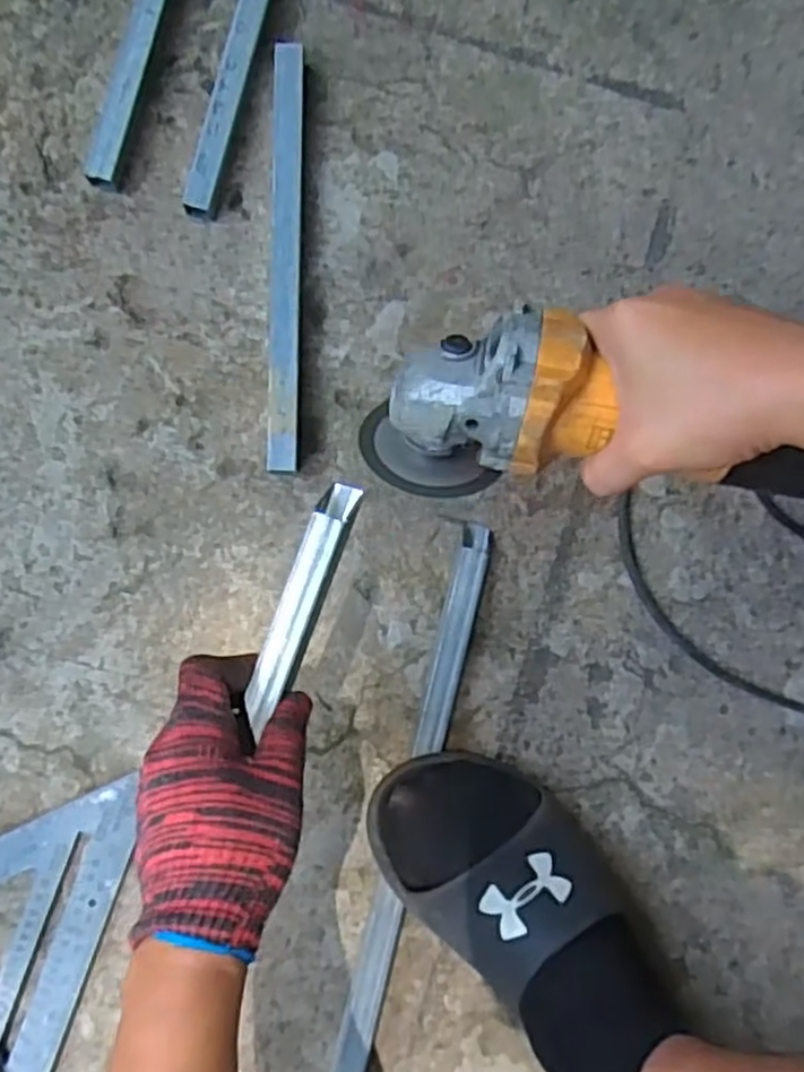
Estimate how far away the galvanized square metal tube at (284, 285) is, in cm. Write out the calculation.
Edge pixels: (290, 43), (282, 474)
True span ≈ 29.8 cm
Span in the image = √((290 - 282)² + (474 - 43)²) = 431 px
Focal length ≈ 830 px
Distance = focal length · true span / span in the image = 830 · 29.8 / 431 = 57.4 cm
